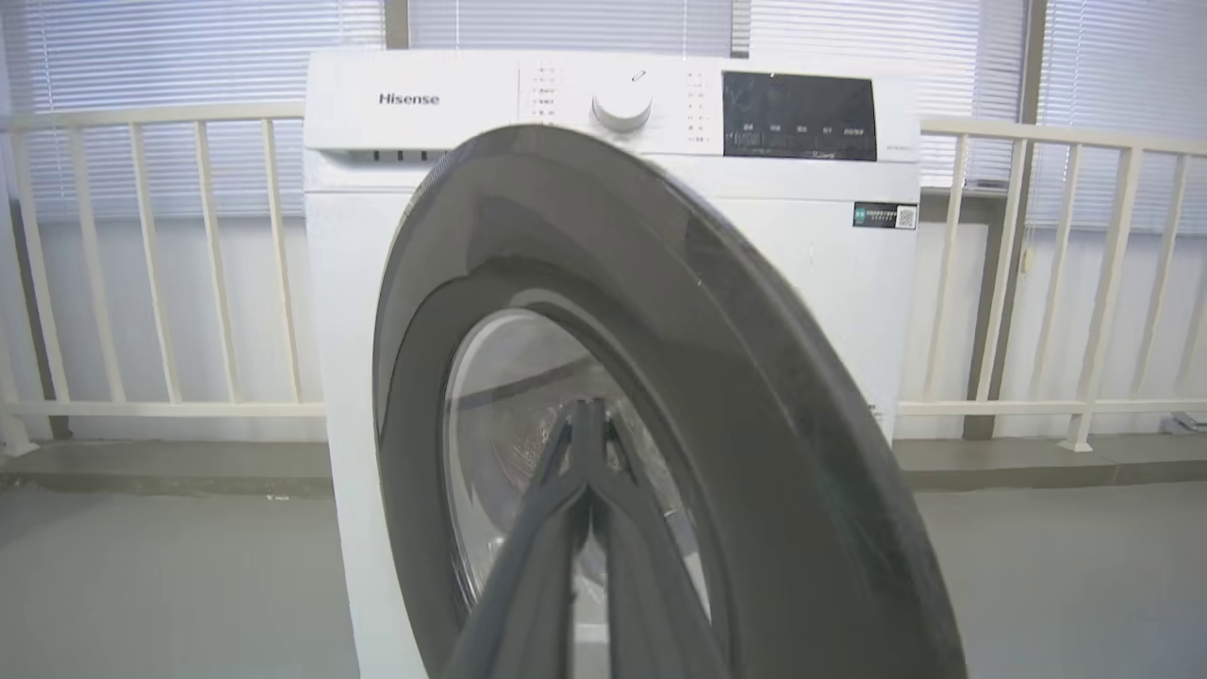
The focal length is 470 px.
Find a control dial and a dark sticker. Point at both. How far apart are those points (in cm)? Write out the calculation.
Control dial: at (622, 102), depth ≈ 42.2 cm
Dark sticker: at (878, 215), depth ≈ 45.9 cm
Difference in the image plane ≈ 27.2 cm
Depth difference = 45.9 - 42.2 = 3.7 cm
Total distance = √(difference in the image plane² + depth difference²) = √(27.2² + 3.7²) = 27.5 cm
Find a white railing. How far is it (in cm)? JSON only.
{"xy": [1082, 406], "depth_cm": 124.2}
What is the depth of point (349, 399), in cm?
45.5
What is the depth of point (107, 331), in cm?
114.1
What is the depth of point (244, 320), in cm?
118.6
